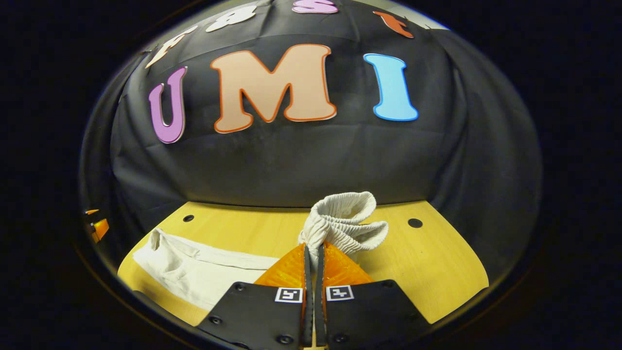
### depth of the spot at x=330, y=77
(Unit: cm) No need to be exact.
35 cm

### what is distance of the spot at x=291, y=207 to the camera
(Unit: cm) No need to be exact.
58 cm

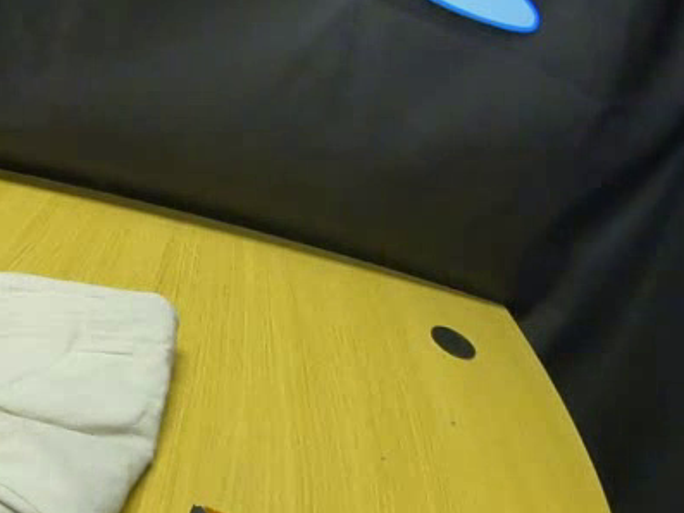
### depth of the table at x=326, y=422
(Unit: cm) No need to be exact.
41 cm

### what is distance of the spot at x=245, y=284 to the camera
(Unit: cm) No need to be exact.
55 cm

